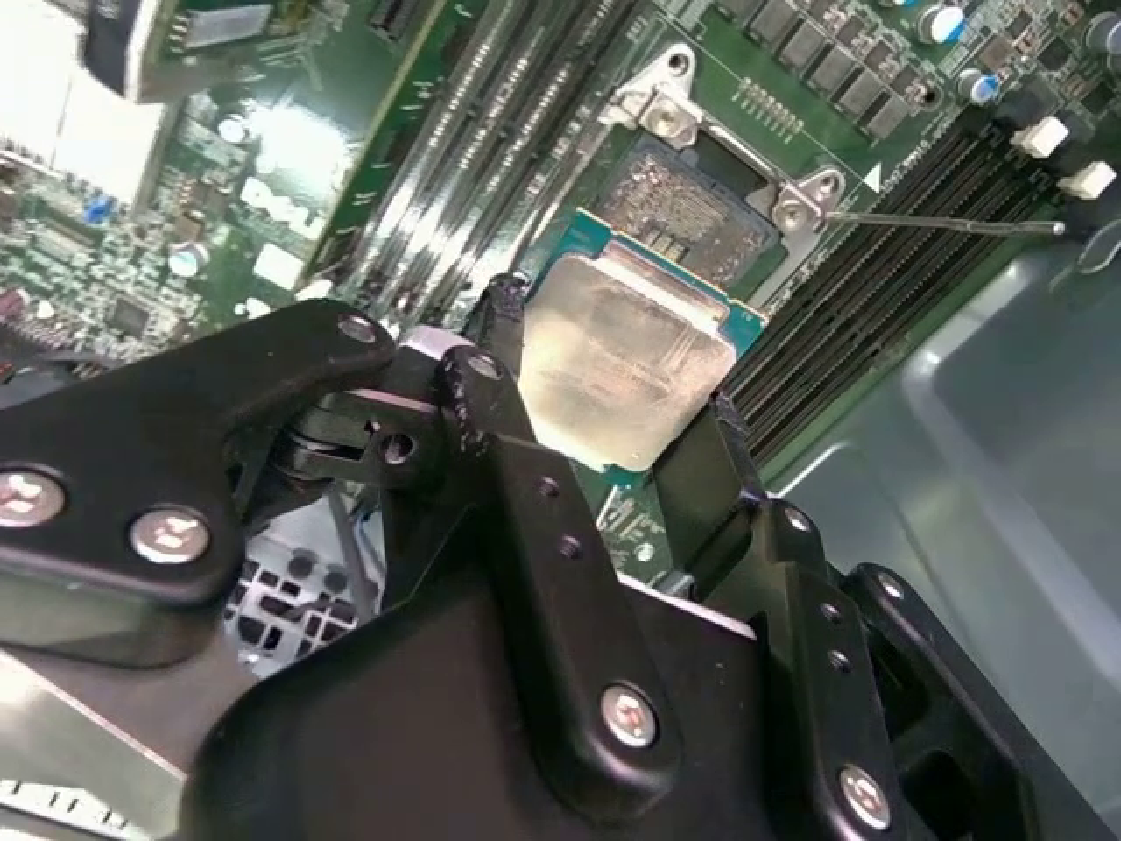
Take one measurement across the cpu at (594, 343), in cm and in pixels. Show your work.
True size: about 4.3 cm
Opposite edges: (526, 302), (700, 407)
Apparent size = sqrt((700 - 526)^2 + (407 - 302)^2) = 203 px
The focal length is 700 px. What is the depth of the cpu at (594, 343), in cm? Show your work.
Depth = focal length * true size / apparent size = 700 * 4.3 / 203 = 14.8 cm
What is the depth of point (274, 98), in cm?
19.1
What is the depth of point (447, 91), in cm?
18.5
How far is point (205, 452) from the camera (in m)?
0.070
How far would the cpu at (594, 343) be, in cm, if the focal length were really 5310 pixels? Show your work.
Depth = focal length * true size / apparent size = 5310 * 4.3 / 203 = 112.5 cm
